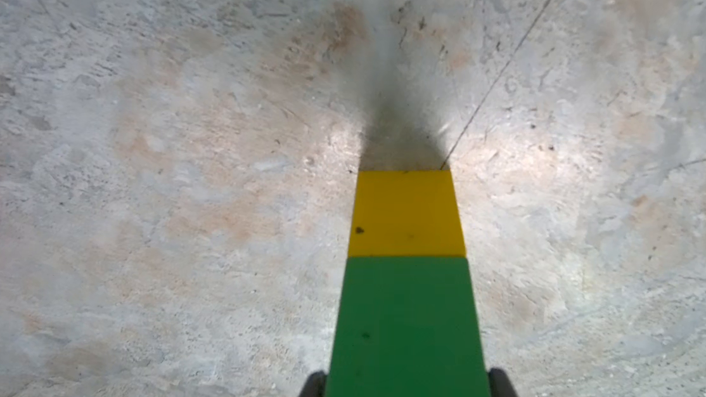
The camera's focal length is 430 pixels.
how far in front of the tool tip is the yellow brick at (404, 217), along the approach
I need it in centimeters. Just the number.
3.7
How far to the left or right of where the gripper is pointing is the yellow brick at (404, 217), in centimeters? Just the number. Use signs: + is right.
-0.1
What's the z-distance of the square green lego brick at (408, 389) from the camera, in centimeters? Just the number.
7.9
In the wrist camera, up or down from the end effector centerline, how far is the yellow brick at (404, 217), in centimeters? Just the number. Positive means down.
-1.6
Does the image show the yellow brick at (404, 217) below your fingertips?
no
